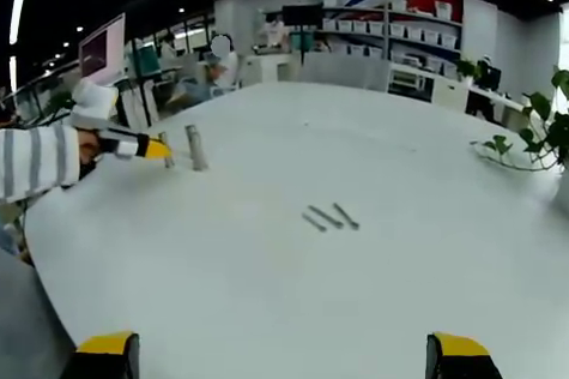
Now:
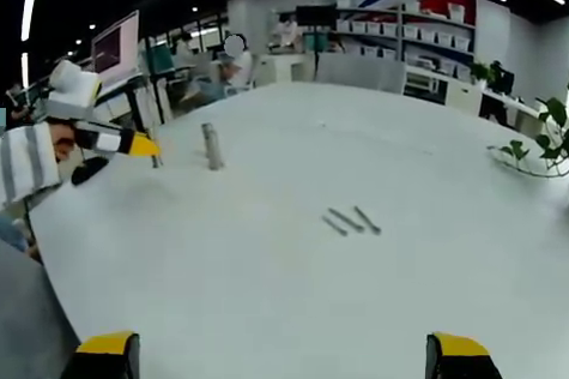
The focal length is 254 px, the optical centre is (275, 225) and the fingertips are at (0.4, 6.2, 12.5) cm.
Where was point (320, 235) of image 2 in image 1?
[308, 234]
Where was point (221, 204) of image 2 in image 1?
[206, 204]
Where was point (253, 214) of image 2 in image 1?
[237, 213]
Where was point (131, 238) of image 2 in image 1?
[120, 238]
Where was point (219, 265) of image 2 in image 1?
[206, 263]
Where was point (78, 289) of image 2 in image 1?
[70, 290]
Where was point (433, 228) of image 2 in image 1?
[415, 224]
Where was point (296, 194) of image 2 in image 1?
[279, 193]
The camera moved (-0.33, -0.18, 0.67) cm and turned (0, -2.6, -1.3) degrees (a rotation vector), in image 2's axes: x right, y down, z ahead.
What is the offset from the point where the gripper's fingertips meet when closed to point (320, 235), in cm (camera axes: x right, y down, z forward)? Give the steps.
Match in image 1: (308, 234)
Lens distortion: small
Corrected for the turn = (308, 234) rotated by (0, 2.6, 1.3) degrees = (320, 235)
Parallax in x = 320 − 320 = 0 px, too small to triangulate
Depth by eye ≈ 27.2 cm
Right of the camera = (x − centre x) × depth ÷ focal length = (320 − 275) × 27.2 ÷ 254 = 4.8 cm
Down from the camera = (y − centre y) × depth ÷ focal length = (235 − 225) × 27.2 ÷ 254 = 1.1 cm
From the fingertips = (right, down, depth) − fingertips = (4.8, 1.1, 27.2) − (0.4, 6.2, 12.5) = (4.4, -5.1, 14.7) cm
Between the fingers? no
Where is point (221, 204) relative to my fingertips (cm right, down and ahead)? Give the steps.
Match in image 1: (206, 204)
Lens distortion: small
Corrected for the turn = (206, 204) rotated by (0, 2.6, 1.3) degrees = (219, 203)
Parallax in x = 219 − 221 = -2 px, too small to triangulate
Depth by eye ≈ 33.1 cm
Right of the camera ≈ -7.2 cm
Down from the camera ≈ -2.8 cm
From the fingertips = (right, down, depth) − fingertips = (-7.2, -2.8, 33.1) − (0.4, 6.2, 12.5) = (-7.6, -9.0, 20.6) cm
Between the fingers? no
